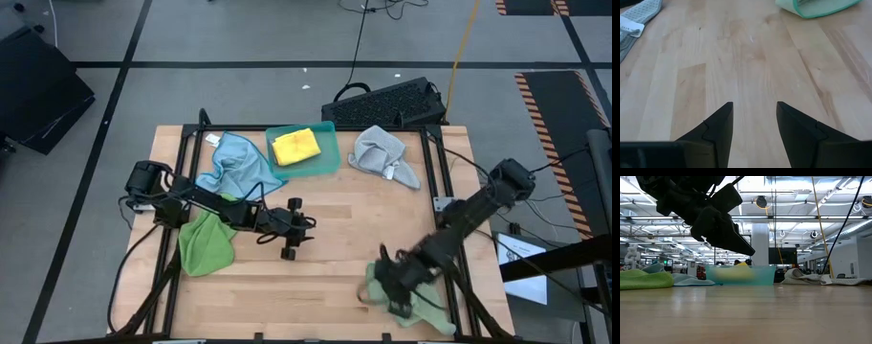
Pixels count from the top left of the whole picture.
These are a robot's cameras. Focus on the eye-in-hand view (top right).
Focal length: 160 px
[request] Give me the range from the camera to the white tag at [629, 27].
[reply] Close to 33.2 cm.
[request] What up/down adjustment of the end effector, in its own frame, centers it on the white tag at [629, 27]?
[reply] Should be 5.3 cm up.
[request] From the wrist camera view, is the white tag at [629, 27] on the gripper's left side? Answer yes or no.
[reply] Yes.
